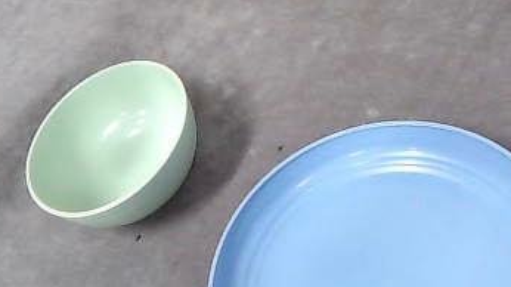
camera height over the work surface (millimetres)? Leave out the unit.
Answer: 353
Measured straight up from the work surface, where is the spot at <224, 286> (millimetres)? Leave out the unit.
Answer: 20
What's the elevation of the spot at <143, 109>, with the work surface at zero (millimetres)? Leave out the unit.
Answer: 16
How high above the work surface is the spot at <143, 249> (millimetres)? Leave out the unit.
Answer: 0
